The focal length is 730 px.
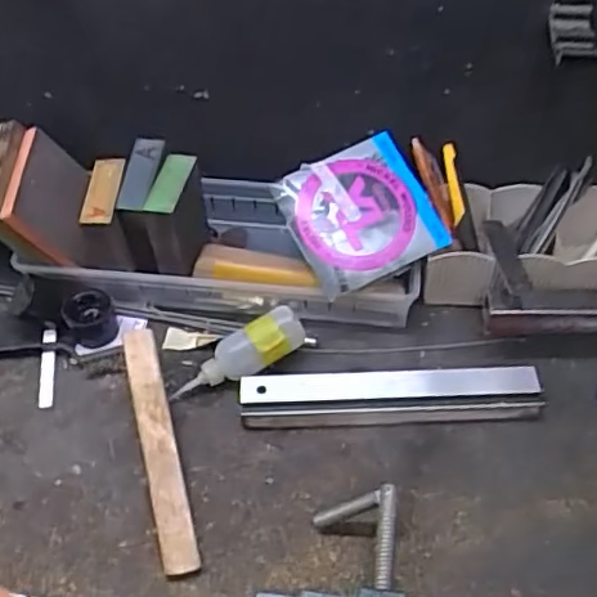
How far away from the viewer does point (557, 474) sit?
535 mm

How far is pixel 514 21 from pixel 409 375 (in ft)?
0.874

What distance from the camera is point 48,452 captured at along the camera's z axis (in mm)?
555

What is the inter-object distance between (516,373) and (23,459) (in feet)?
1.277

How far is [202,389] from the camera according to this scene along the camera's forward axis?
0.586m

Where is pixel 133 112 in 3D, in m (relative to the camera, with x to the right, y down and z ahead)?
(-0.144, -0.160, 0.643)

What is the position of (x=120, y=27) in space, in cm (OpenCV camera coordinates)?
(-14.0, -21.1, 58.8)

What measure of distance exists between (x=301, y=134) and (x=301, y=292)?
13.7 cm

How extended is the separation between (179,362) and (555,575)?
1.083 ft

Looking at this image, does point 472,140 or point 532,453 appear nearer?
point 532,453

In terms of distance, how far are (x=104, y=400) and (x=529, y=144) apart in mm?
402

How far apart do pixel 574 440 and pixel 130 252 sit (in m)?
0.398

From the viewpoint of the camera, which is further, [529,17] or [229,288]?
[229,288]

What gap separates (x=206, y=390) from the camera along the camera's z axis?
0.586 m

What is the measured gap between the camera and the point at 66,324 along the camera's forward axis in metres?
0.621

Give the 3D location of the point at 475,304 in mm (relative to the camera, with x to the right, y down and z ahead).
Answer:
(152, 6, 639)

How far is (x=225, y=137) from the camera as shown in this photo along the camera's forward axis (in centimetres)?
64.5

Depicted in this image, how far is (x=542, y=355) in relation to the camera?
0.599 meters

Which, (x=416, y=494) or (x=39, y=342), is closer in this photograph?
(x=416, y=494)

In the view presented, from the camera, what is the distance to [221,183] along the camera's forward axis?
2.233 ft

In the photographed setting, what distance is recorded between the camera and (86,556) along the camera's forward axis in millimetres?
501
